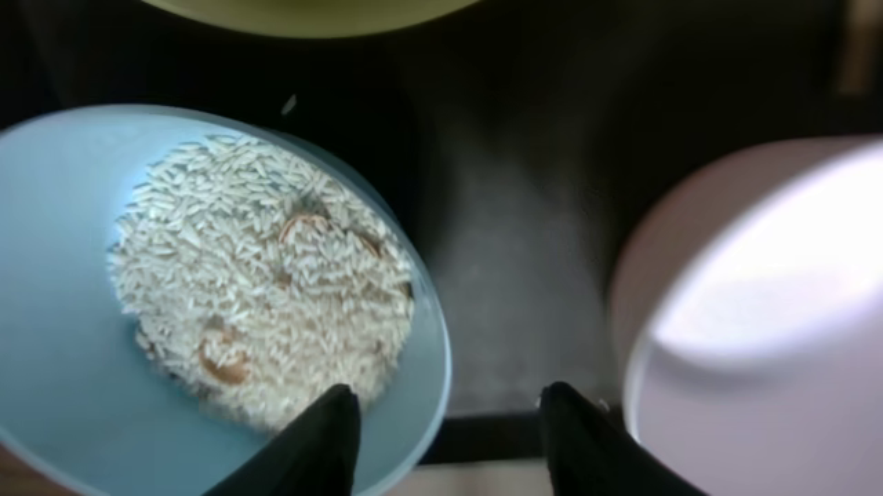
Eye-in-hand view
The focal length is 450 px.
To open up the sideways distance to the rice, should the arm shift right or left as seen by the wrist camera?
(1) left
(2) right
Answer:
(2)
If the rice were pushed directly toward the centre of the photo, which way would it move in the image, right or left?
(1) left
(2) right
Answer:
(2)
